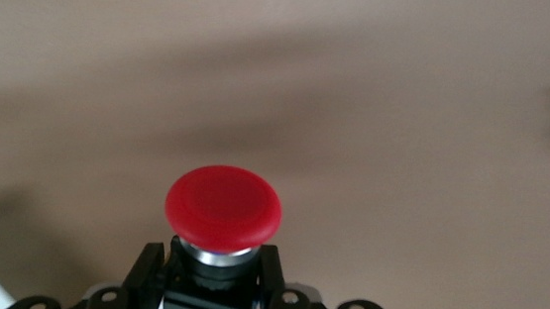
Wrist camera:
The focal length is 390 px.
Query: I'm curious how wide the red button located at (221, 208) is. Give it in centimeters.
Result: 3.8
